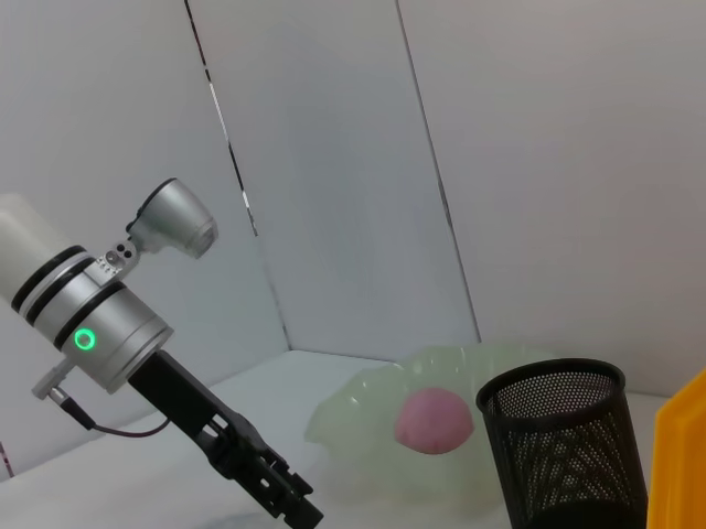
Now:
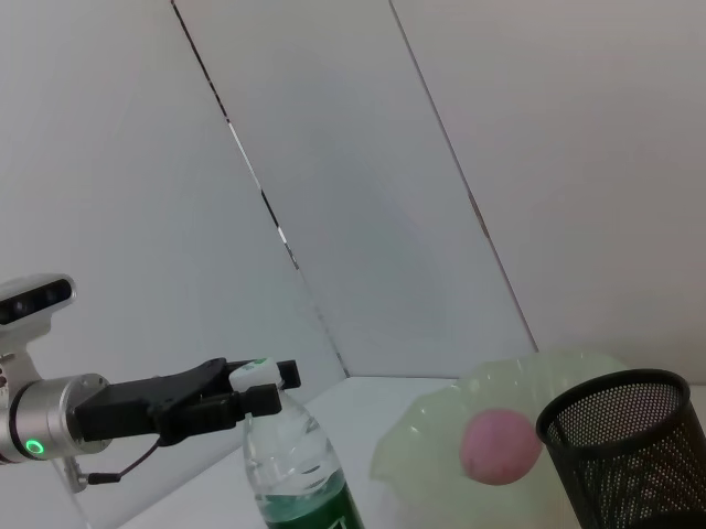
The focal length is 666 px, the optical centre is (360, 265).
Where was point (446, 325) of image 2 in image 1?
[396, 308]
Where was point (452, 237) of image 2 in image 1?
[416, 222]
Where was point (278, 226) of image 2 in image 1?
[243, 190]
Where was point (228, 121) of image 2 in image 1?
[210, 81]
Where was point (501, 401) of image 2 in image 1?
[440, 383]
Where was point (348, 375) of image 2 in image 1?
[290, 348]
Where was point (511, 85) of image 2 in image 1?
[495, 81]
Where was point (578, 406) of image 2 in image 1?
[517, 386]
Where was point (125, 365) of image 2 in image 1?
hidden
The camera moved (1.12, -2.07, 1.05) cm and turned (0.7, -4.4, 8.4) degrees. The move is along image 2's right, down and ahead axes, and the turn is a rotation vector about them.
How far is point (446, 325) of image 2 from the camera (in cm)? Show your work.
In image 1: (396, 308)
Lens distortion: small
With the camera's turn undone = (396, 308) rotated by (-0.7, 4.4, -8.4) degrees = (454, 307)
Parallax in y = 307 - 325 = -18 px
Pixels from centre = 307 - 265 = 42 px
Depth = (focal length * move down - pixels from centre * move ahead) / parallax = (666 * (-2.07) - 42 * 1.05) / (-18) = (-1378.62 - 44.1) / (-18) = -1422.72 / (-18) = 79.0 cm
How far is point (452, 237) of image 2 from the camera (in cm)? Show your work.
In image 1: (416, 222)
Lens distortion: small
With the camera's turn undone = (416, 222) rotated by (-0.7, 4.4, -8.4) degrees = (461, 218)
Parallax in y = 218 - 237 = -19 px
Pixels from centre = 218 - 265 = -47 px
Depth = (focal length * move down - pixels from centre * move ahead) / parallax = (666 * (-2.07) - (-47) * 1.05) / (-19) = (-1378.62 - (-49.35)) / (-19) = -1329.27 / (-19) = 70.0 cm
